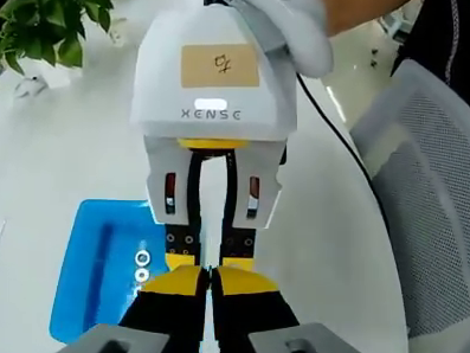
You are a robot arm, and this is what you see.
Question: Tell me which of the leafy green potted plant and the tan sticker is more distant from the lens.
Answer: The leafy green potted plant

